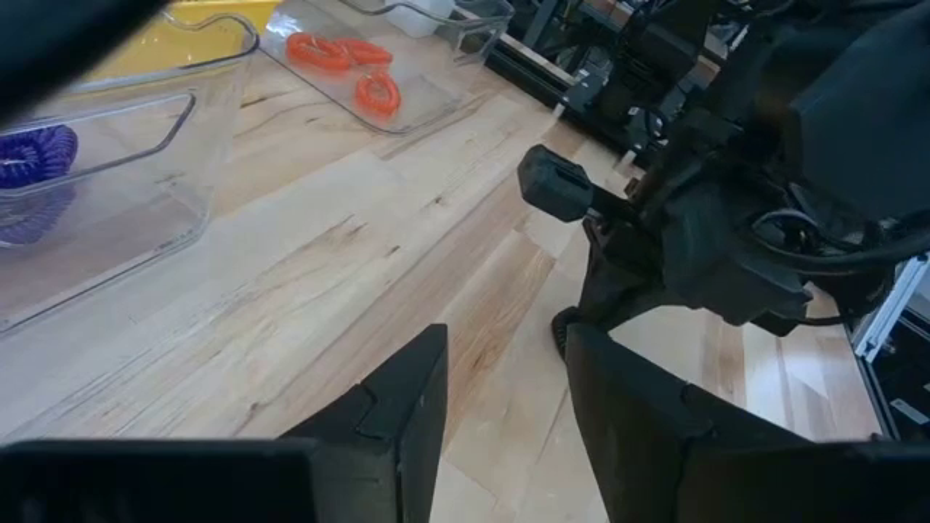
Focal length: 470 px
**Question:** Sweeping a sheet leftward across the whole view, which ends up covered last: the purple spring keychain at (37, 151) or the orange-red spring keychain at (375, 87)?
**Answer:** the purple spring keychain

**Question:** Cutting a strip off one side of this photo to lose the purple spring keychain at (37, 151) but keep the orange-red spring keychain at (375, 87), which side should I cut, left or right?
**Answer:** left

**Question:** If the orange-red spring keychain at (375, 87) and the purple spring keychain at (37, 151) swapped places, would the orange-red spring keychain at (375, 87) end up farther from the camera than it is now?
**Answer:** no

